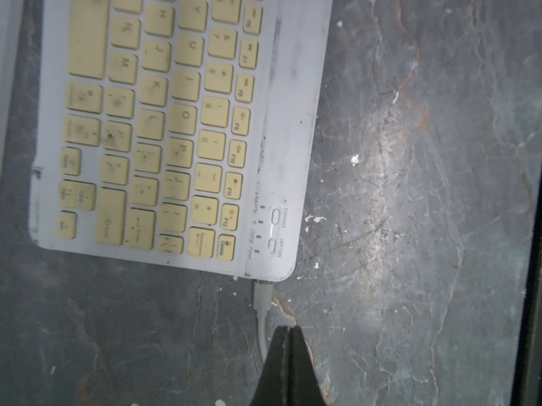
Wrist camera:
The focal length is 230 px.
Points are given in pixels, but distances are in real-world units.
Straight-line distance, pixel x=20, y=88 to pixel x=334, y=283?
0.204 meters
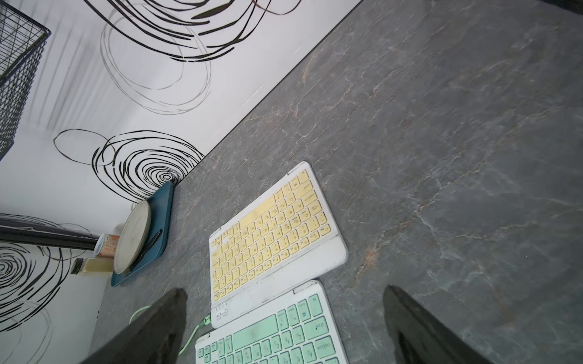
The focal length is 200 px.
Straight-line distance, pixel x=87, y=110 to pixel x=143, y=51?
0.194 meters
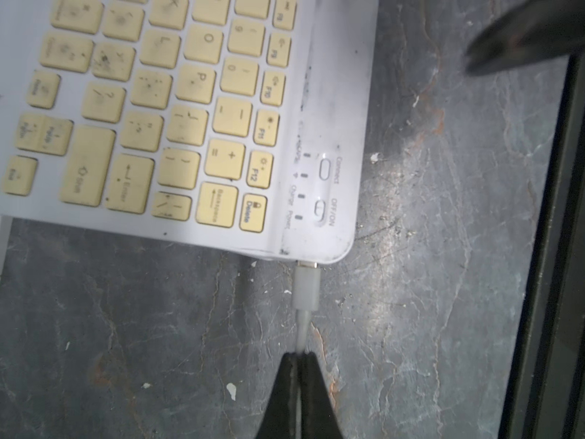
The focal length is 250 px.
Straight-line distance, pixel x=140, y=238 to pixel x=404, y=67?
0.184 meters
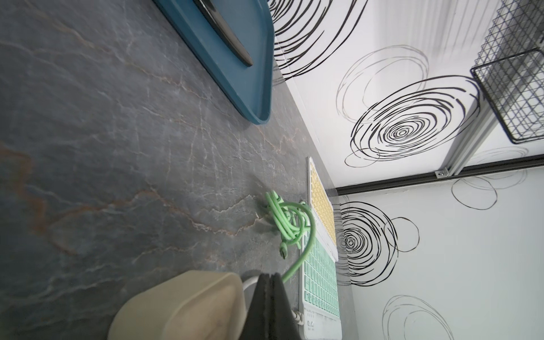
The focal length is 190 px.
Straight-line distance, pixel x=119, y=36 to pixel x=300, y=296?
0.272 meters
